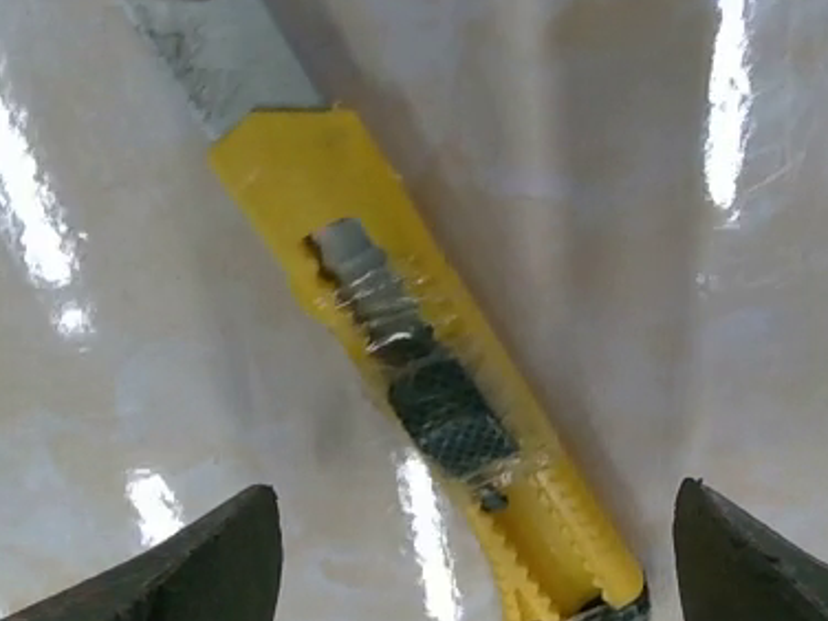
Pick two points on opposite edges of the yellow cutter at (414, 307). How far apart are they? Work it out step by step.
Real size ≈ 2.1 cm
Opposite edges: (345, 350), (458, 281)
Apparent size = √((458 − 345)² + (350 − 281)²) = 132 px
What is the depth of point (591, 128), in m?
0.128
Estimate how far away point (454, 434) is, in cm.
14.2
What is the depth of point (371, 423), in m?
0.158
